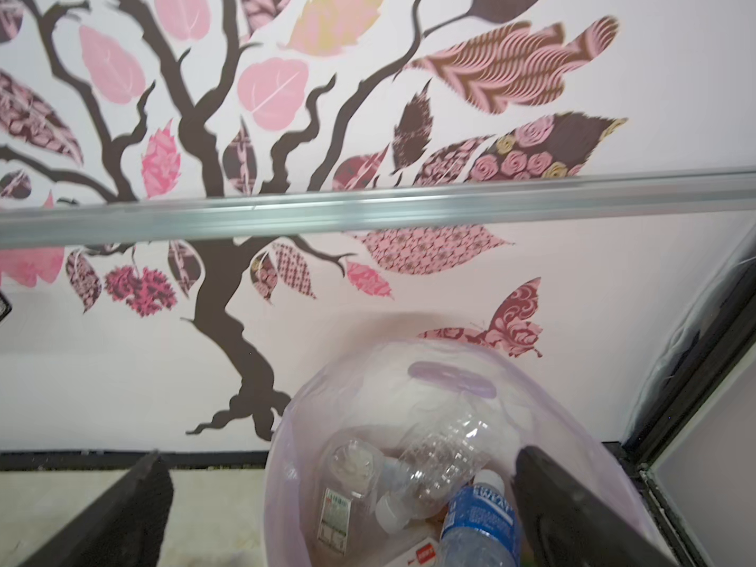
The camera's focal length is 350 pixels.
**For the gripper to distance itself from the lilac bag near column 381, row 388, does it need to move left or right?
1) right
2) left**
2)

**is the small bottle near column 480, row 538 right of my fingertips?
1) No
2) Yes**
2)

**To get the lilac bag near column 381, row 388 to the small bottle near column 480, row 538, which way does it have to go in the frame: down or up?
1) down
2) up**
1)

